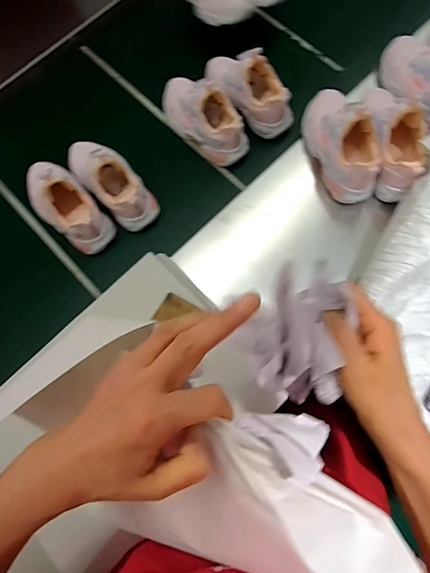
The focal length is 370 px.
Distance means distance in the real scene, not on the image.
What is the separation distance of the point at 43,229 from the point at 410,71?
0.68 metres

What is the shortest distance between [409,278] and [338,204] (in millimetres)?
172

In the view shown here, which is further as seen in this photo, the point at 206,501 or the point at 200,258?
the point at 200,258

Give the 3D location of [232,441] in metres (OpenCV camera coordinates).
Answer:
(0.011, 0.094, 0.227)

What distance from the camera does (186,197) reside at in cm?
68.9

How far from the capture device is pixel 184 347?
0.695ft

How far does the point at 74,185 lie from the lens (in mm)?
594

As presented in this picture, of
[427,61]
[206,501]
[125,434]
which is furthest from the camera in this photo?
[427,61]

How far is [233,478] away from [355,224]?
19.26 inches

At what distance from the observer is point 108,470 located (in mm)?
217

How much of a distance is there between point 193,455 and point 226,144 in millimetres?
541

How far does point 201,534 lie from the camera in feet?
0.92

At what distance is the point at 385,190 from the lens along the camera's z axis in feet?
1.97

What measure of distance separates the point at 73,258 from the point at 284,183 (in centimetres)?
38.4

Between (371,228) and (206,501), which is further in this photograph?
(371,228)

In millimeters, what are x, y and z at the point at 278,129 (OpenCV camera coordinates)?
(113, -279, 666)

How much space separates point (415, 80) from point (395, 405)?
1.883 feet

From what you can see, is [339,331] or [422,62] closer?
[339,331]

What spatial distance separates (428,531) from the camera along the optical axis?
0.892 ft

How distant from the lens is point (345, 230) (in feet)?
1.98

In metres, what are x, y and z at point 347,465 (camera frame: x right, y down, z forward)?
(0.168, 0.226, 0.471)

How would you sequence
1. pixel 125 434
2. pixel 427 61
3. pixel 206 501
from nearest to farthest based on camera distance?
pixel 125 434
pixel 206 501
pixel 427 61

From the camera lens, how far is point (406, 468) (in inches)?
10.36
